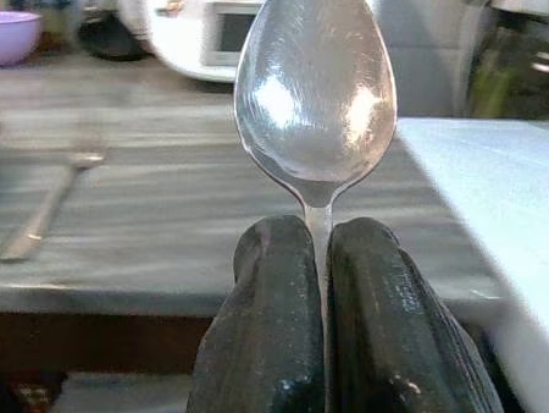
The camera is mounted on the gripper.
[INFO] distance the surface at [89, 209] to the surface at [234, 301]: 0.289 metres.
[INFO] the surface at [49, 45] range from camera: 0.809 metres.
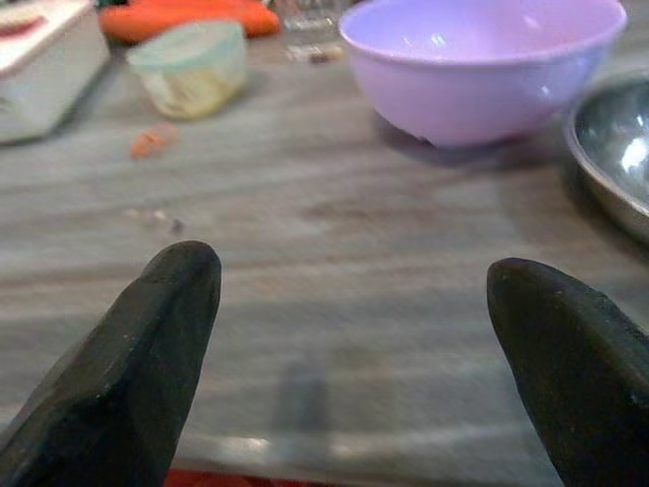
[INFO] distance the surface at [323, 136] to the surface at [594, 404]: 0.222 metres.
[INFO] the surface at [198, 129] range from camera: 0.293 metres.
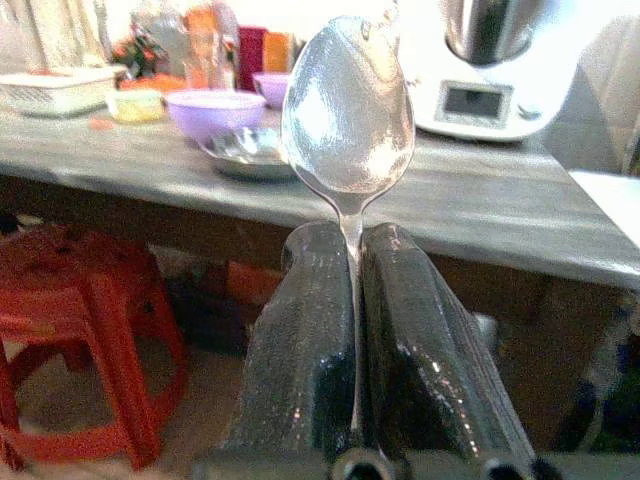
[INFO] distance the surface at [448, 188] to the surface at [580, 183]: 0.218 metres.
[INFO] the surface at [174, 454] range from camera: 0.907 metres.
